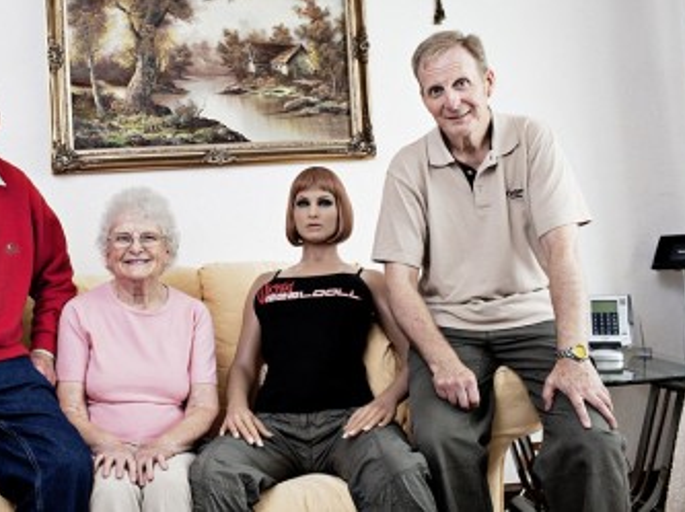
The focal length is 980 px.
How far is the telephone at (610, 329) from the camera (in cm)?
354.7
